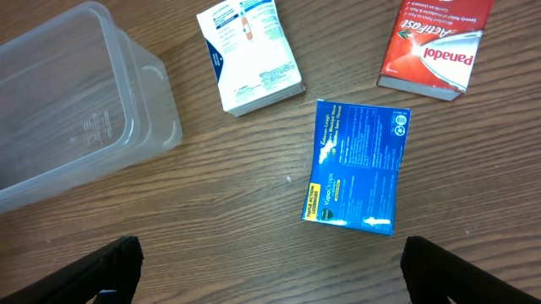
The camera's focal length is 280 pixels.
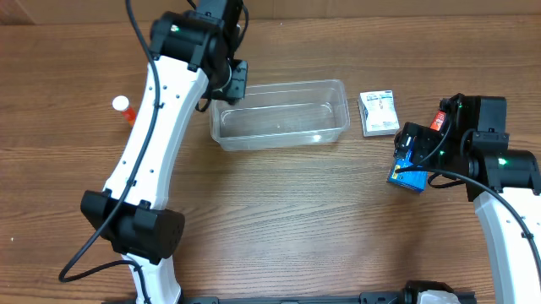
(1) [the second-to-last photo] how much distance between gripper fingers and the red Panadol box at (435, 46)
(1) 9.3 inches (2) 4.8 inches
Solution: 1
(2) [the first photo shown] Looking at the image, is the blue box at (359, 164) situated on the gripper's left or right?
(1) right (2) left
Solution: 1
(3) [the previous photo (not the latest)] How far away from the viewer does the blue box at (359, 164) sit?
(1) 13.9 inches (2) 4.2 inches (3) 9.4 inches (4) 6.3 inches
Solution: 3
